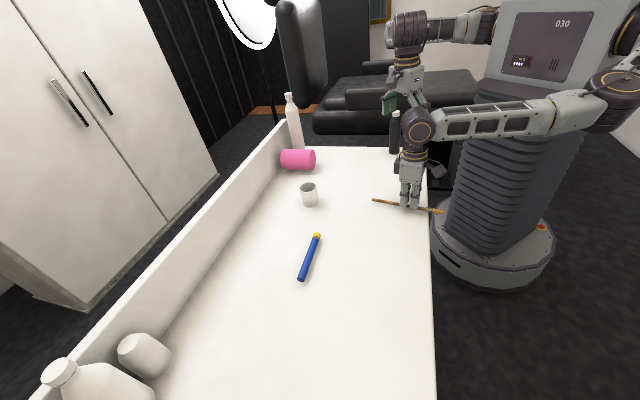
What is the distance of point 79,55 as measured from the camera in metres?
1.51

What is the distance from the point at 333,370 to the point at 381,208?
46.5 centimetres

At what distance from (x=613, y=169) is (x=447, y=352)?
82.90 inches

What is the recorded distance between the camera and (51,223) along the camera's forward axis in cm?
144.6

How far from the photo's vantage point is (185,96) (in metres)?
2.92

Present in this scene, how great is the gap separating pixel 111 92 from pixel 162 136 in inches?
17.25

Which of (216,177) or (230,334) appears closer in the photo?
(230,334)

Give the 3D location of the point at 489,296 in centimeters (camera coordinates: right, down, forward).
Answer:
(91.5, 52.1, 140.1)

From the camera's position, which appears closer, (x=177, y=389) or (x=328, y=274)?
(x=177, y=389)

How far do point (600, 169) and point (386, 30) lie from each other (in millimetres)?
2345

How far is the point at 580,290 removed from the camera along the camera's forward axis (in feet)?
4.46

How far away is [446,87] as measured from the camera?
1775 millimetres

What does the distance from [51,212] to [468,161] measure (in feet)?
7.15

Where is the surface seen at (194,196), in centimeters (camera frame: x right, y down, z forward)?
(-119.5, -3.3, 247.1)

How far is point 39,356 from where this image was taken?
1486 mm

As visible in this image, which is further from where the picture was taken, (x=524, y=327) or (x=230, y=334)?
(x=524, y=327)

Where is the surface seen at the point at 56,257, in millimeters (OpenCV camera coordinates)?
(-1501, 328, 1478)

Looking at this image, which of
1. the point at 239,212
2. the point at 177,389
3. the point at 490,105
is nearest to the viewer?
the point at 177,389

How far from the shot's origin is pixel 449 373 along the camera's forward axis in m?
1.16

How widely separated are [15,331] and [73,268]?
1.995ft

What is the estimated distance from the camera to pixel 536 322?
1.27 metres

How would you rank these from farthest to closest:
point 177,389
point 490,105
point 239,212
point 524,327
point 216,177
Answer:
point 216,177
point 524,327
point 239,212
point 490,105
point 177,389

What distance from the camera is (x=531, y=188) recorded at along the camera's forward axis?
3.444 feet
